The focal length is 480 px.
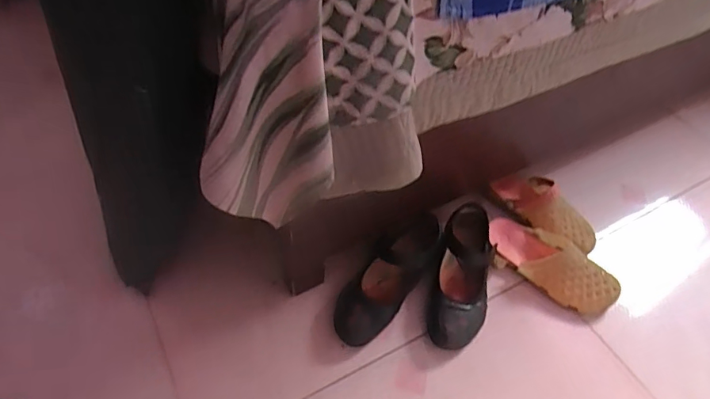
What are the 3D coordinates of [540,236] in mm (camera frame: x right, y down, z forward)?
(325, 64, 839)

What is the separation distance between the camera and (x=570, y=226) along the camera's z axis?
0.84m

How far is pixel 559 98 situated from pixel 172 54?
26.57 inches

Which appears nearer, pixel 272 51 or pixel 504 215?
pixel 272 51

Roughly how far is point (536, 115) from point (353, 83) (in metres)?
0.52

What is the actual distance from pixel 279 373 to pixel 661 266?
667 mm

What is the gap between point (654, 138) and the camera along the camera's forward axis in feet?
3.40

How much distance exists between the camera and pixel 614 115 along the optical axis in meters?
0.99

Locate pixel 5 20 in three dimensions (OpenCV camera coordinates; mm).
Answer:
(-787, -403, 1081)

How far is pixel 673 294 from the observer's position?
80.7cm

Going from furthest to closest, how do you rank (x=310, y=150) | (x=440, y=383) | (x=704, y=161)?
(x=704, y=161)
(x=440, y=383)
(x=310, y=150)

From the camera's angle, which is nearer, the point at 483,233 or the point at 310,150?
the point at 310,150

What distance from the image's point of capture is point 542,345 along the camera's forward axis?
75.3cm

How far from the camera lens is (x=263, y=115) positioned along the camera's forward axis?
446 mm

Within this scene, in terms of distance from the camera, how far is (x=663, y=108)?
1059 millimetres

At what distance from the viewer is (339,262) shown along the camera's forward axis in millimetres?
749

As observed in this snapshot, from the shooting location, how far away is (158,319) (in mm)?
730

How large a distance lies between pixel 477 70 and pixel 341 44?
20.9 centimetres

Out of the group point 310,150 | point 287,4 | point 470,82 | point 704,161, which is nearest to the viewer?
point 287,4

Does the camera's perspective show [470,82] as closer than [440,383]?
Yes

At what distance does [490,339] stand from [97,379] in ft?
1.94

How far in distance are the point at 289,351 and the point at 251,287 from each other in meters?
0.12

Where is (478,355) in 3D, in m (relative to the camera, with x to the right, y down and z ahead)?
(0.188, 0.237, 0.729)
